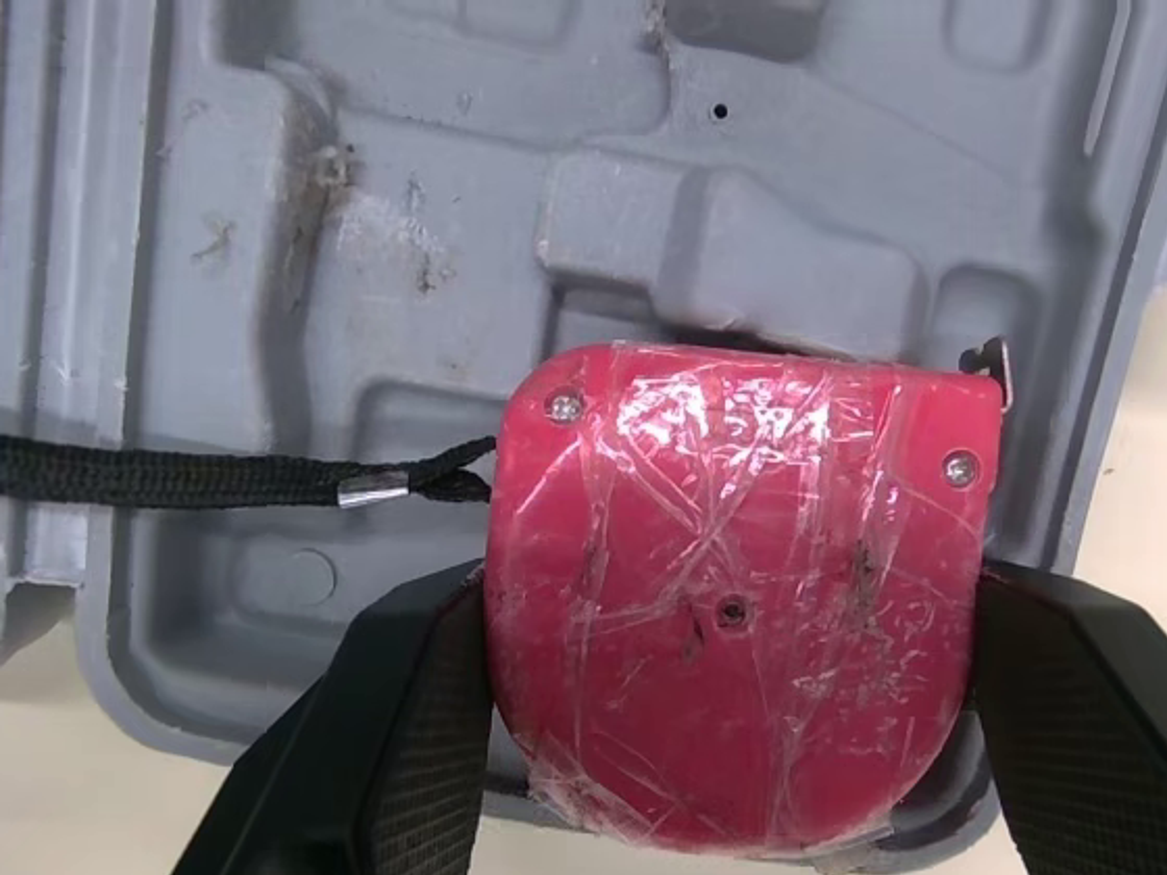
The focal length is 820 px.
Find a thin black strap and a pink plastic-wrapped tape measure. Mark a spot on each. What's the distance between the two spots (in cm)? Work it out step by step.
Thin black strap: at (63, 473), depth ≈ 9.3 cm
Pink plastic-wrapped tape measure: at (734, 553), depth ≈ 8.8 cm
Offset across the image ≈ 7.7 cm
Depth offset = 9.3 − 8.8 = 0.5 cm
Straight-line distance = √(offset across the image² + depth offset²) = √(7.7² + 0.5²) = 7.7 cm
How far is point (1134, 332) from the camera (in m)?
0.095
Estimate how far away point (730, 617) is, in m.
0.088
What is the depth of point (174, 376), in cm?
9.6
